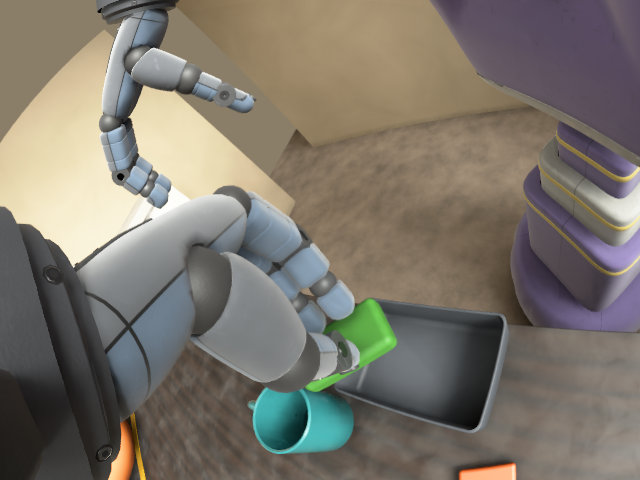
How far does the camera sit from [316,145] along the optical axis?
7.402 ft

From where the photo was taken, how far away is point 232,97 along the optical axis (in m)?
0.198

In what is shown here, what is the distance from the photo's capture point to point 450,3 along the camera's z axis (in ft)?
1.015

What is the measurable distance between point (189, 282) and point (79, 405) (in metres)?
0.037

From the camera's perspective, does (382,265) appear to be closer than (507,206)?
No

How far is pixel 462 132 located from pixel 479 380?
59.74 inches

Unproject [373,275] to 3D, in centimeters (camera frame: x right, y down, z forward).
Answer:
(23.8, 15.8, 134.7)

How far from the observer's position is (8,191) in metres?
0.795

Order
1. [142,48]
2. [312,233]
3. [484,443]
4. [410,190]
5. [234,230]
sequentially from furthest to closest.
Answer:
1. [312,233]
2. [410,190]
3. [484,443]
4. [142,48]
5. [234,230]

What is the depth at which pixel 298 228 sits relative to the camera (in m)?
0.150

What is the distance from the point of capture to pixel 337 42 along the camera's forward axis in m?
1.384

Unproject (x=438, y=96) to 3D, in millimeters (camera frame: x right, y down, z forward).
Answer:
(647, -783, 1463)

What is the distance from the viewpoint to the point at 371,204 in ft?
5.215

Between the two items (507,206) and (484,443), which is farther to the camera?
(507,206)

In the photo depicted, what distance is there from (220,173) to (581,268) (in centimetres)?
164.0

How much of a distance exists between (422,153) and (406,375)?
1.467 m

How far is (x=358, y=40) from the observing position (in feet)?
4.369

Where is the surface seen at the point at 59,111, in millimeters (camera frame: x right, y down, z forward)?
(-1167, -576, 936)

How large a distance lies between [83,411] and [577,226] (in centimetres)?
73.0

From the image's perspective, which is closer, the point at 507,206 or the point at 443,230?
the point at 507,206

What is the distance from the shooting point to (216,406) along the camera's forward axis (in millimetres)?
451

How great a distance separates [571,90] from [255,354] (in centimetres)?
40.5

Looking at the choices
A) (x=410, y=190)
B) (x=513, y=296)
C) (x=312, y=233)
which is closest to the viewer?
(x=513, y=296)
